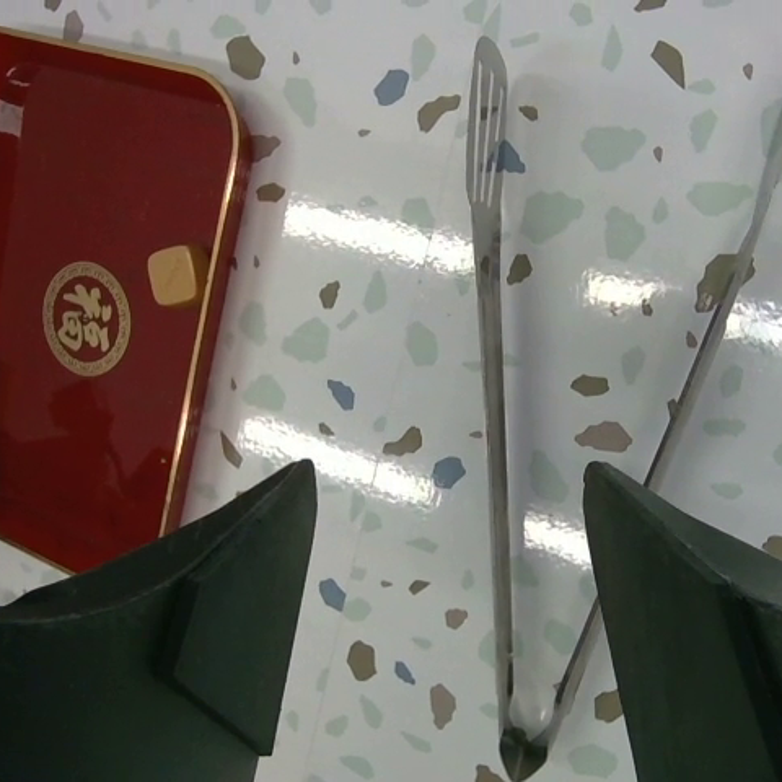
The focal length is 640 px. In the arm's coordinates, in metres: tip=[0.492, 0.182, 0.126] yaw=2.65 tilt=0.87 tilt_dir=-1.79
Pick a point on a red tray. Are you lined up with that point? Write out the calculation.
Red tray: at (88, 158)
Going straight down, the gripper lands at: (534, 432)
Gap right in the picture ≈ -0.214 m
Gap up in the picture ≈ 0.126 m
Picture right, in the arm's axes = (cos(yaw), sin(yaw)) = (cos(2.65), sin(2.65)) = (-0.882, 0.472)
Picture up, in the arm's axes = (-sin(yaw), cos(yaw)) = (-0.472, -0.882)
Move = gap right × picture right + gap up × picture up = -0.214 × (-0.882, 0.472) + 0.126 × (-0.472, -0.882) = (0.129, -0.212) m
New position = tip + move = (0.492, 0.182) + (0.129, -0.212) = (0.621, -0.030) m
Distance to move = √(0.129² + (-0.212)²) = 0.248 m
Lined up (within 0.02 m)? 0.248 ≥ 0.02, so no
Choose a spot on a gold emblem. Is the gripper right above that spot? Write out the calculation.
Gold emblem: at (85, 300)
Going straight down, the gripper lands at: (534, 432)
Gap right in the picture ≈ -0.220 m
Gap up in the picture ≈ 0.059 m
Picture right, in the arm's axes = (cos(yaw), sin(yaw)) = (cos(2.65), sin(2.65)) = (-0.882, 0.472)
Picture up, in the arm's axes = (-sin(yaw), cos(yaw)) = (-0.472, -0.882)
Move = gap right × picture right + gap up × picture up = -0.220 × (-0.882, 0.472) + 0.059 × (-0.472, -0.882) = (0.166, -0.156) m
New position = tip + move = (0.492, 0.182) + (0.166, -0.156) = (0.658, 0.026) m
Distance to move = √(0.166² + (-0.156)²) = 0.228 m
Lined up (within 0.02 m)? 0.228 ≥ 0.02, so no
